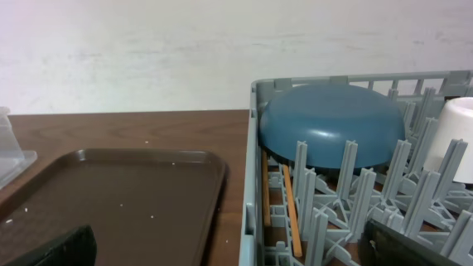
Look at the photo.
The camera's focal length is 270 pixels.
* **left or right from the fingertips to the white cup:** right
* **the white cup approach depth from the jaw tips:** 21 centimeters
